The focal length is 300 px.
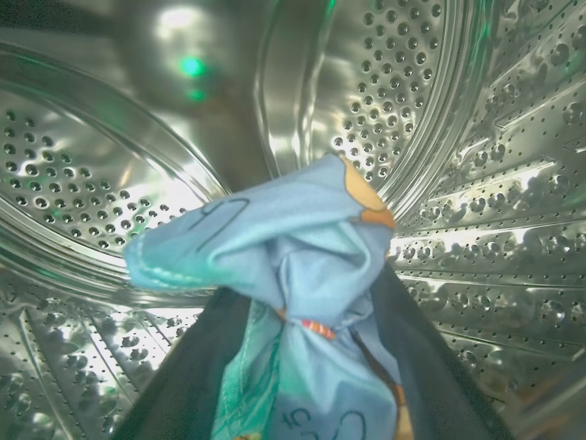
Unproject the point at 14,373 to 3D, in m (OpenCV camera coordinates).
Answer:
(-0.190, 0.105, 0.211)

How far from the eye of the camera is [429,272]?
25.3cm

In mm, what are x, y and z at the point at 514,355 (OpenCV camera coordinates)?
(134, 83, 171)

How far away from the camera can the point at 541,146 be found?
0.19 metres

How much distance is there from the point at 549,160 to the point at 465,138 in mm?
73

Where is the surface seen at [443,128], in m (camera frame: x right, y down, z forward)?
(0.132, -0.081, 0.252)

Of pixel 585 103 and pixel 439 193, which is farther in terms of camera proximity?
pixel 439 193

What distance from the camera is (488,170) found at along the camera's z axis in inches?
8.80

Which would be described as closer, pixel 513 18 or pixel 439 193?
pixel 513 18

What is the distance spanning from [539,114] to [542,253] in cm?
9.5

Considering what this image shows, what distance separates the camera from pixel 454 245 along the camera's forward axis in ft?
0.79

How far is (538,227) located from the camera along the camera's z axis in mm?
184

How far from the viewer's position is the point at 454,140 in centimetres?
25.1

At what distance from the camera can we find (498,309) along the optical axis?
19.2 cm

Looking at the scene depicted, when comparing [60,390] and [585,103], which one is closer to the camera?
[585,103]

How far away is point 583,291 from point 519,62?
6.36 inches

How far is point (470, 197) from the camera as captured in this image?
0.769ft

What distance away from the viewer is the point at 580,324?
0.15 metres

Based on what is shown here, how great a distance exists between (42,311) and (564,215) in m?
0.39

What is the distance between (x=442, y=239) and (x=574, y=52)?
6.17 inches

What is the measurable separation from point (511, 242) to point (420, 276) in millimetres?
81
